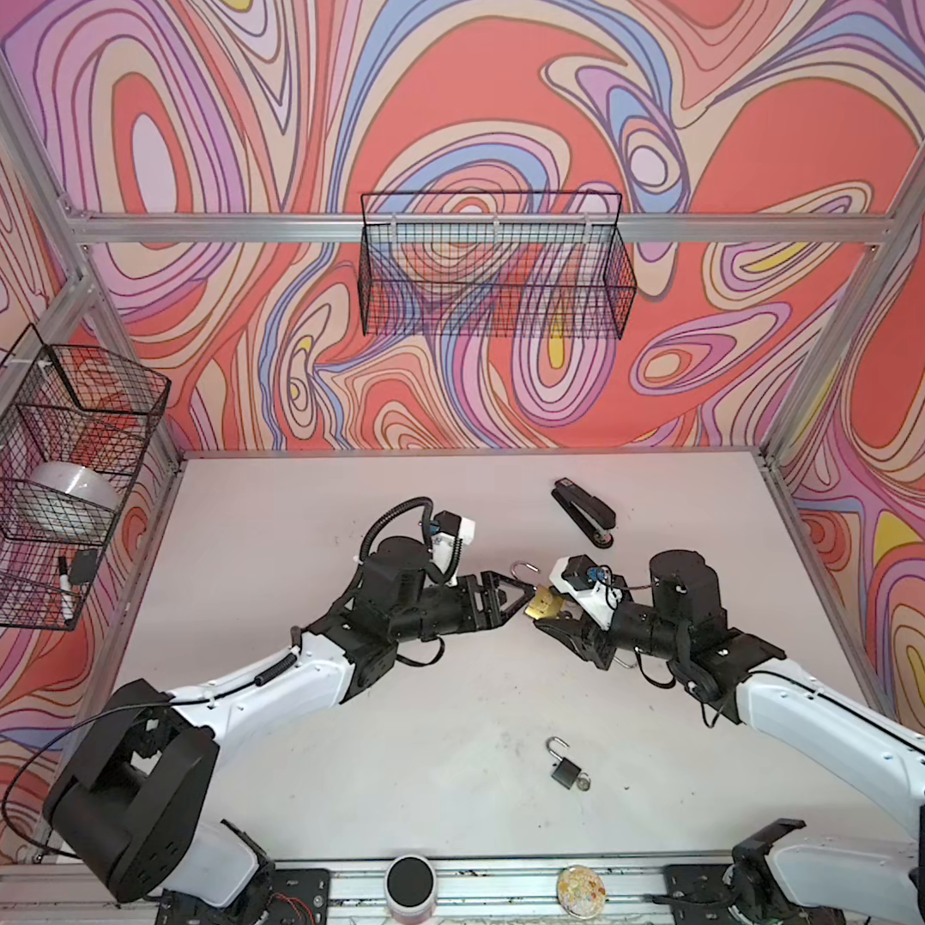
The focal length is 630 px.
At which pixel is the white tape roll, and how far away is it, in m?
(76, 500), 0.708 m
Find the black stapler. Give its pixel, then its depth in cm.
(597, 519), 108.4 cm
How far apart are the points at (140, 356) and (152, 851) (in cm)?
89.3
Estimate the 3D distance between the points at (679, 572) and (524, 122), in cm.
64.2
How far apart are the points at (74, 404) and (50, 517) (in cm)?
23.5
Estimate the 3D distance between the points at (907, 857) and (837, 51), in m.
0.914
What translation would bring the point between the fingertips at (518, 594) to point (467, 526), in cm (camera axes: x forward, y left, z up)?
-2.6, 6.7, 8.7
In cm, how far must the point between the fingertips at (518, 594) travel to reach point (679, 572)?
21.5
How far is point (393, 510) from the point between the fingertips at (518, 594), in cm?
24.7
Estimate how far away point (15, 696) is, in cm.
81.5
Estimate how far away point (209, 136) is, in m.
0.852
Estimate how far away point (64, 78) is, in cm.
78.9
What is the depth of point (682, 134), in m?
0.871
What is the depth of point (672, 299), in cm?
105.3
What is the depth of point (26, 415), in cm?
76.9
